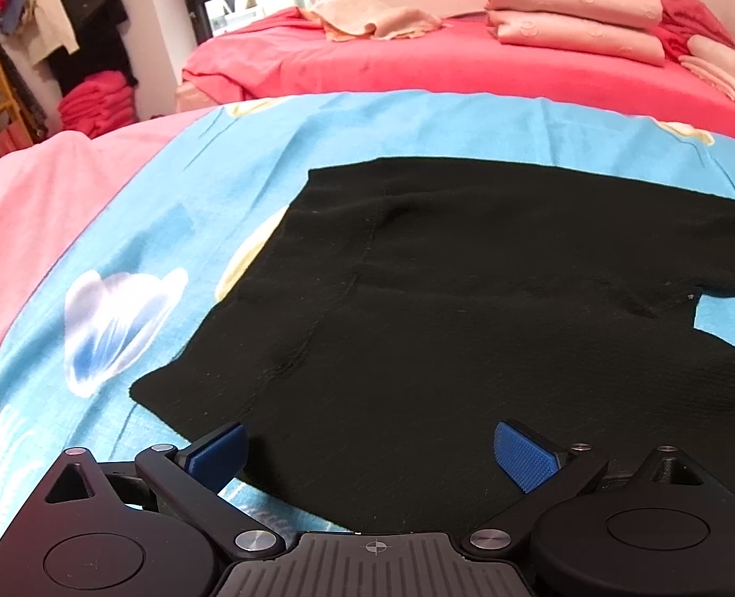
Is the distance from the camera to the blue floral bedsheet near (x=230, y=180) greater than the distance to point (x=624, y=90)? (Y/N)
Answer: N.
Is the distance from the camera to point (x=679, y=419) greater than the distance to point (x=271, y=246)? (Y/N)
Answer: N.
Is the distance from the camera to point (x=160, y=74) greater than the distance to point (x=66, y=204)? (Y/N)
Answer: Y.
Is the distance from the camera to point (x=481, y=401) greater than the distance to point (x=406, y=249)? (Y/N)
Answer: N.
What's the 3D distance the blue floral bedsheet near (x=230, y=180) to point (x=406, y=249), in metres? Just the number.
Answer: 0.192
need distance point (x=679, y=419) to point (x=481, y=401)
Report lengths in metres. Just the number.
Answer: 0.094
